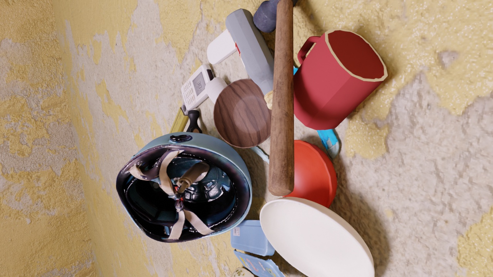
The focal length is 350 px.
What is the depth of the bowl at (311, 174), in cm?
54.3
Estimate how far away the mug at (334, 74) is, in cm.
44.8
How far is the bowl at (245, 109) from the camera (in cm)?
61.9
